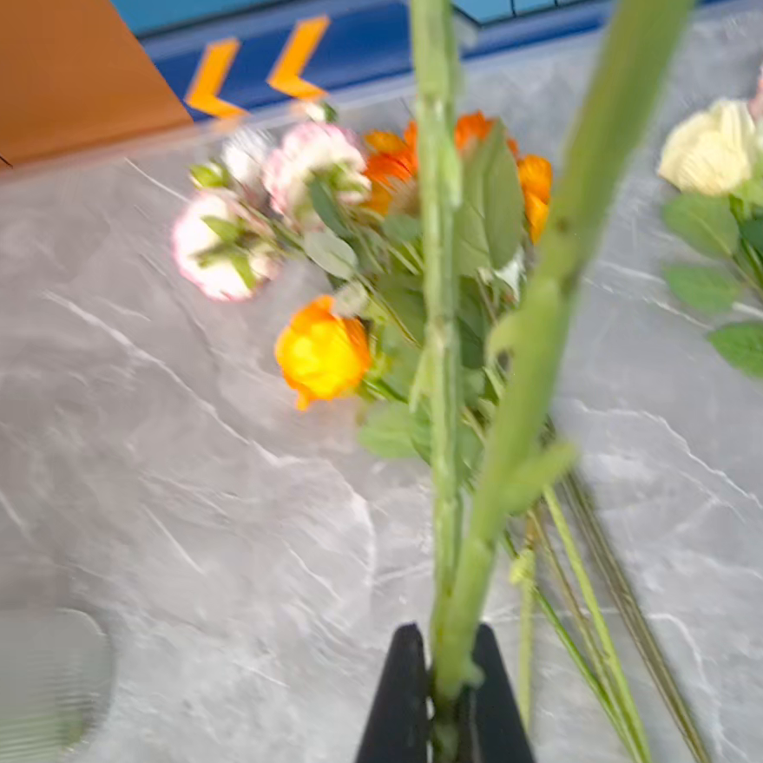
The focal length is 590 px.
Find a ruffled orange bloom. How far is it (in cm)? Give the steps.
Pixel: (324, 356)
Edge pixels: (303, 307), (343, 395)
Size in pixels = sqrt((343 - 303)^2 + (395 - 307)^2) = 97 px
Real size: about 6.0 cm
Depth = focal length * real size / size in pixels = 590 * 6.0 / 97 = 36.5 cm
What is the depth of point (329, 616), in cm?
34.8
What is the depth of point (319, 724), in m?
0.325
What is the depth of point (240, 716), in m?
0.334
